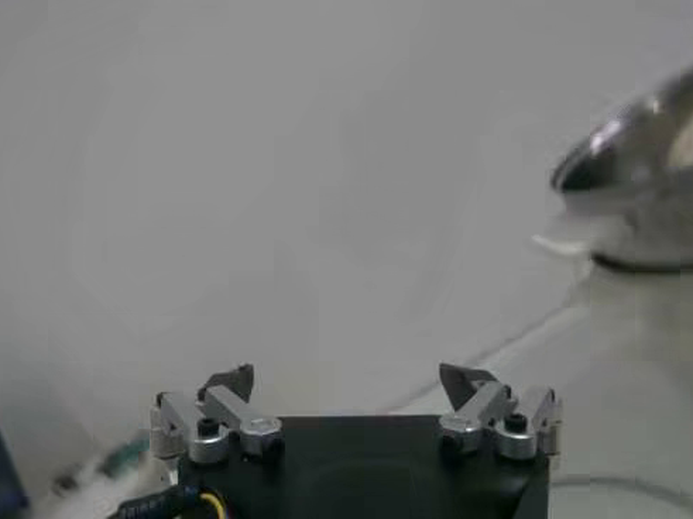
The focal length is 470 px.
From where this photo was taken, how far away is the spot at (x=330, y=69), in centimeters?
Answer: 63.6 cm.
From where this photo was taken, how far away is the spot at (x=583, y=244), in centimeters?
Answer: 34.4 cm.
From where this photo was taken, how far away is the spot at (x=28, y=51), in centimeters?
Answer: 63.6 cm.
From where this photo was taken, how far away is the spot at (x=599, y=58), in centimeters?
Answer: 62.8 cm.
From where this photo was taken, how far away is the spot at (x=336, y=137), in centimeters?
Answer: 65.2 cm.
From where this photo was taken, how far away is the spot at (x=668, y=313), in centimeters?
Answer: 35.5 cm.
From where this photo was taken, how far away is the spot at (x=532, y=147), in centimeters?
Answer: 65.0 cm.
